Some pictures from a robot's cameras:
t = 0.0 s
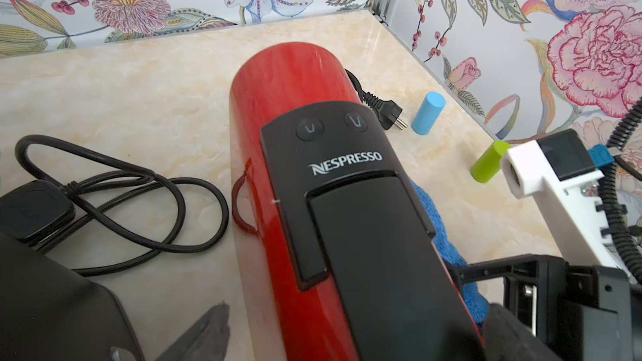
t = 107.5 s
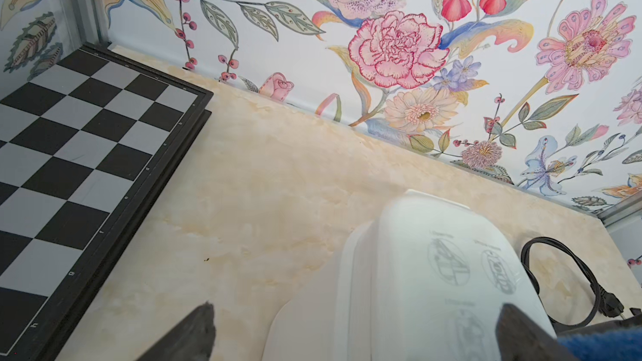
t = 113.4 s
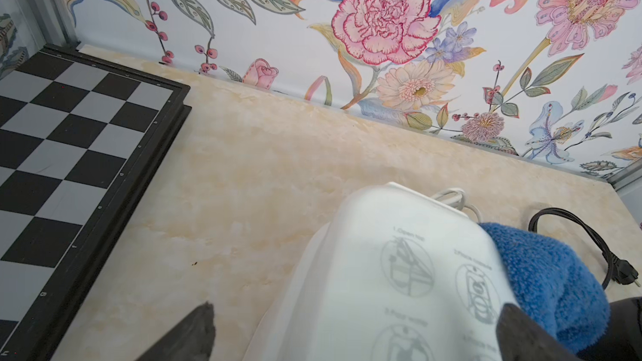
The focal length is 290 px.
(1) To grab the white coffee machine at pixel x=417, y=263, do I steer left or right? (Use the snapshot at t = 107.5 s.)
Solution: Right, as far as I can tell.
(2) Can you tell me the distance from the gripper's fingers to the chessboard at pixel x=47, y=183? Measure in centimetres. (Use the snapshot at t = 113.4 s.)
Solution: The fingertips are 32.2 cm from the chessboard at pixel x=47, y=183.
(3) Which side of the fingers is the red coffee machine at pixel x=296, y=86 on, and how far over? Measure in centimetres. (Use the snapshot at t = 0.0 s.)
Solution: Maybe 3.1 cm left.
